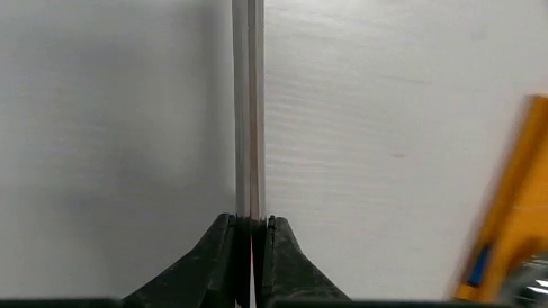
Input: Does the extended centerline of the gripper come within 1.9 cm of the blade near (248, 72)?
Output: No.
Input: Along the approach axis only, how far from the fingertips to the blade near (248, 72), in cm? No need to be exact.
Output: 4 cm.
